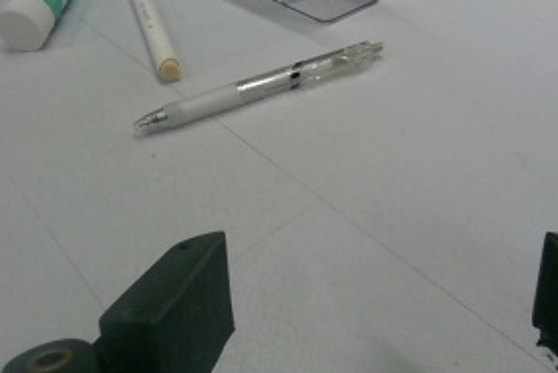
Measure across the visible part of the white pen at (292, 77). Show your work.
True size ≈ 14.4 cm
Edges: (136, 125), (379, 51)
Apparent size = √((379 - 136)² + (125 - 51)²) = 254 px
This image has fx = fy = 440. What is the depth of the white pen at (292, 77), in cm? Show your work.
Depth = focal length × true size / apparent size = 440 × 14.4 / 254 = 24.9 cm
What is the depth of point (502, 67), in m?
0.260
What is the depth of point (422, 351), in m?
0.146
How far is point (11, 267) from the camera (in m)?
0.167
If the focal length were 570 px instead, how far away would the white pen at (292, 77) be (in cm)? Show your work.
Depth = focal length × true size / apparent size = 570 × 14.4 / 254 = 32.3 cm
